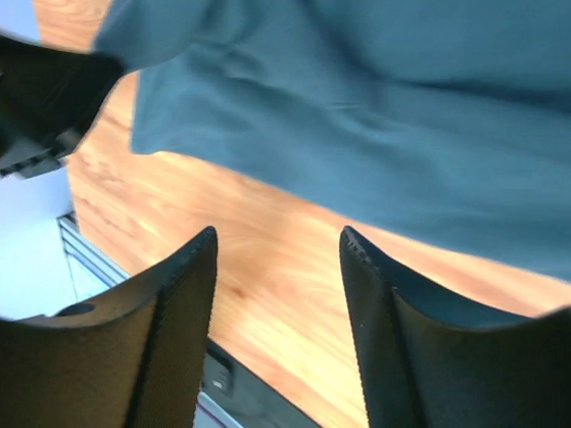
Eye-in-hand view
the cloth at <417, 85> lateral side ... right
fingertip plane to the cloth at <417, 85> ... 10 cm
